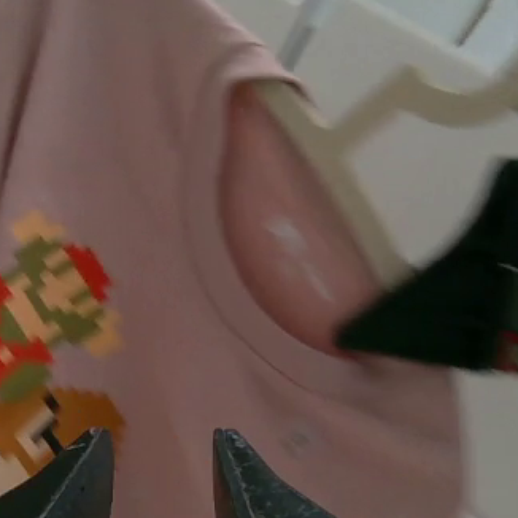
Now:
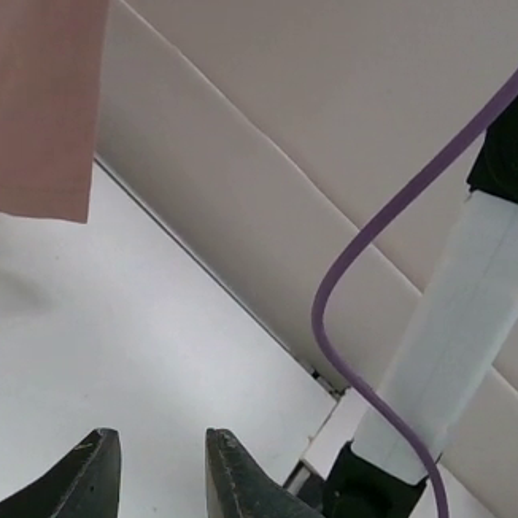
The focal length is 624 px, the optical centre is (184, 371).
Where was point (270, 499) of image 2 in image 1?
on the gripper
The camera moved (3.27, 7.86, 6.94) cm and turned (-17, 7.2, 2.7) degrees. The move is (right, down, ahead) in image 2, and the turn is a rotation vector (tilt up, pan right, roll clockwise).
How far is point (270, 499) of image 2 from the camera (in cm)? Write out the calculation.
Match in image 1: it moves with the camera, so can't triangulate
Depth by eye ≈ 9.7 cm
